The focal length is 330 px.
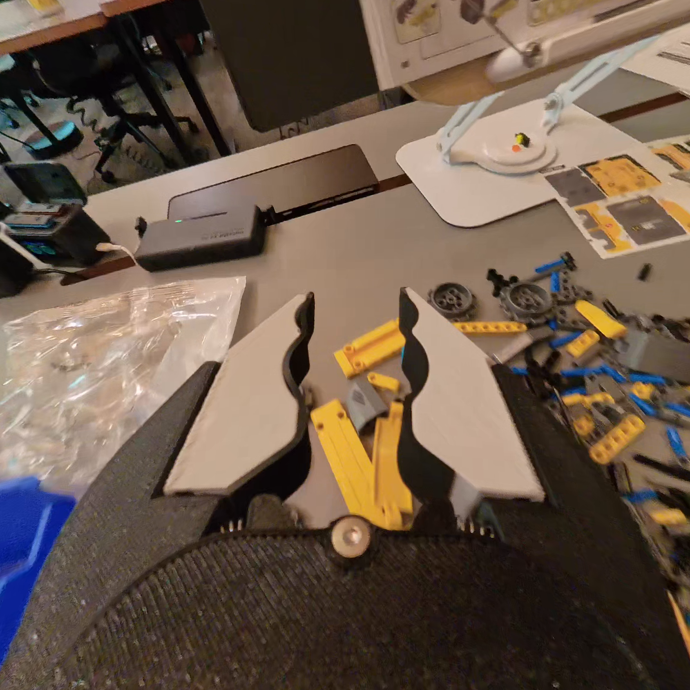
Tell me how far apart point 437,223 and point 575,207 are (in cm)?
12.6

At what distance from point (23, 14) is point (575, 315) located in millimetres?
2113

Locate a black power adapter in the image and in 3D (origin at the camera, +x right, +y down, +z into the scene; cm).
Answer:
(202, 237), at (-14.3, -11.1, 33.6)

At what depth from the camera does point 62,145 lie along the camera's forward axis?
7.283 ft

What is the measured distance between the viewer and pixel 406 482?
7.8 cm

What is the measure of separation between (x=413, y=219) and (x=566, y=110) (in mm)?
249

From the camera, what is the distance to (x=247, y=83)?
0.171 meters

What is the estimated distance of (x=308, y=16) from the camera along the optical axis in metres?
0.162

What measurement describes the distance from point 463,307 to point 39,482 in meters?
0.258

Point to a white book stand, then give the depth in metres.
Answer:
(495, 165), 0.334 metres

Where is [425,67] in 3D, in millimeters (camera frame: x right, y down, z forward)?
(48, -162, 181)

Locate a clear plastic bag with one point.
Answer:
(113,360)

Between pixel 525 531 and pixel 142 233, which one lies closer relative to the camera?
pixel 525 531

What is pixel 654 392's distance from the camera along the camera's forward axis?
0.657 ft

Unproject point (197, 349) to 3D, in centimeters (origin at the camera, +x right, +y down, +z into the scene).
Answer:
(-11.6, 0.2, 26.8)

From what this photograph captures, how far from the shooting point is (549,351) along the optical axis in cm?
23.3

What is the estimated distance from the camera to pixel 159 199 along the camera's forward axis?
0.430 meters

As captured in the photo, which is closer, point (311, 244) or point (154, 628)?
point (154, 628)

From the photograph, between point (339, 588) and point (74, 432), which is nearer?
point (339, 588)

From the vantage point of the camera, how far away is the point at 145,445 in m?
0.074
